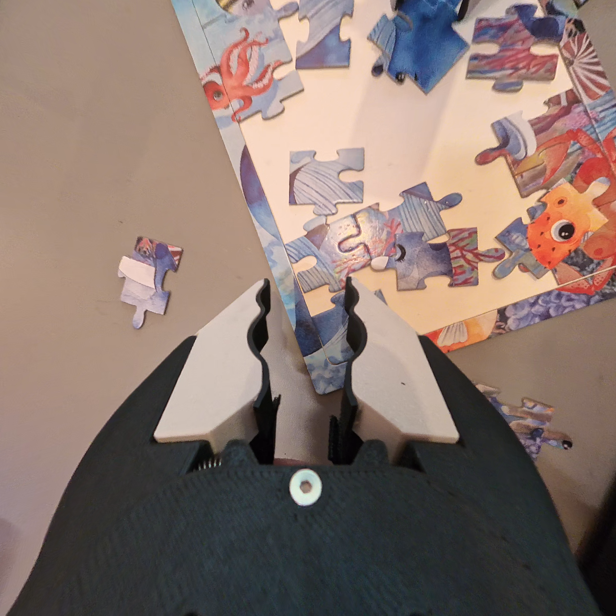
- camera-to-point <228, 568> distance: 0.040 m
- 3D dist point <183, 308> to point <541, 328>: 0.224 m
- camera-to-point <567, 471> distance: 0.149 m
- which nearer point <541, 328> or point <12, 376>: point <541, 328>
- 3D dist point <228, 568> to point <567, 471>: 0.203 m
